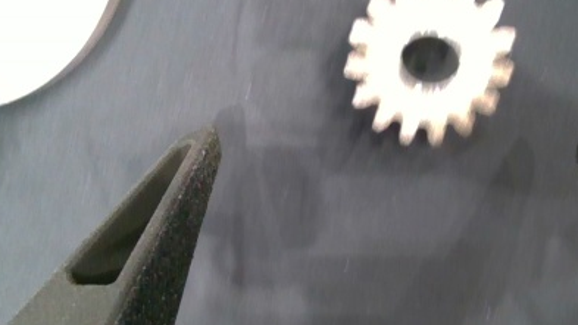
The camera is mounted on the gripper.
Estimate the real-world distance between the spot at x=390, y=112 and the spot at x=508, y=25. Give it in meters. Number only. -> 0.046
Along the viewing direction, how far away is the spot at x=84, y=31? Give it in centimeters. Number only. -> 14.8
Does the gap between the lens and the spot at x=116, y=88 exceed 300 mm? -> no
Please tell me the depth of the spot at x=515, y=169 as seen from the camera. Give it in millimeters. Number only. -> 146
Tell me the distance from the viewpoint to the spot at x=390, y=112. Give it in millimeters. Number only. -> 122
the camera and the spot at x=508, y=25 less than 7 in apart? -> yes
